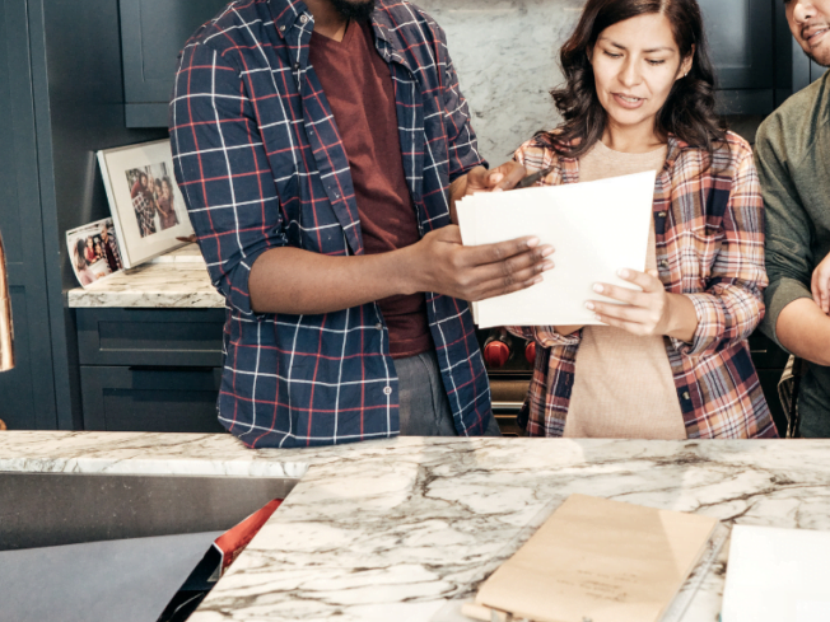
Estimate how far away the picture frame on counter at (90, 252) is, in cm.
240.6
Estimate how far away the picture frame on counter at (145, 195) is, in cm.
261.3
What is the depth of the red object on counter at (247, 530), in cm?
92.5
